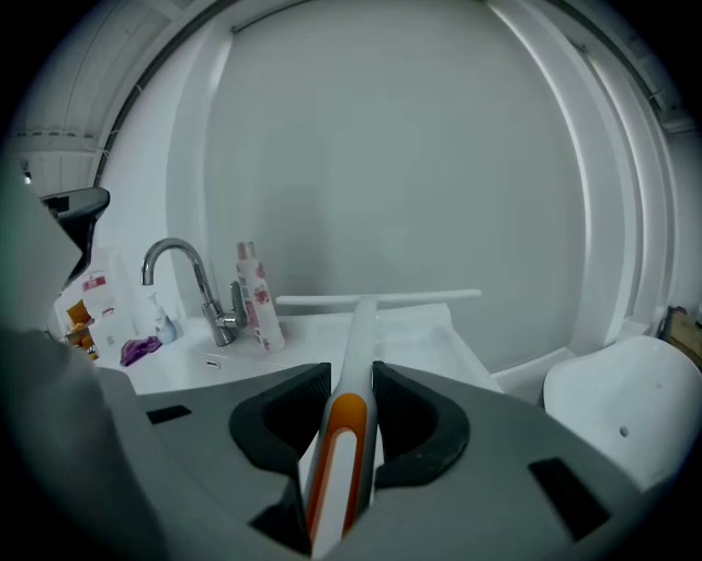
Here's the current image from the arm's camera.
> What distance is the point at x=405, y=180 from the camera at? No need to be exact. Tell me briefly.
I'd estimate 374 millimeters.
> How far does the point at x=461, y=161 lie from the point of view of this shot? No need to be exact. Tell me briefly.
Somewhere near 337 millimeters.
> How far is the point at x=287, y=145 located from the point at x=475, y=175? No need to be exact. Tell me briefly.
About 536 millimeters.
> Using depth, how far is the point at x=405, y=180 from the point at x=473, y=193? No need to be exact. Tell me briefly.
Roughly 190 millimeters in a straight line.
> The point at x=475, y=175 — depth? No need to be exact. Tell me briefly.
340 millimeters.
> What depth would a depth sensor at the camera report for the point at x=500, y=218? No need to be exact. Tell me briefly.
Estimated at 354 millimeters.
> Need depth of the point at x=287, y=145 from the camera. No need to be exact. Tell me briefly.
Roughly 389 millimeters from the viewpoint.
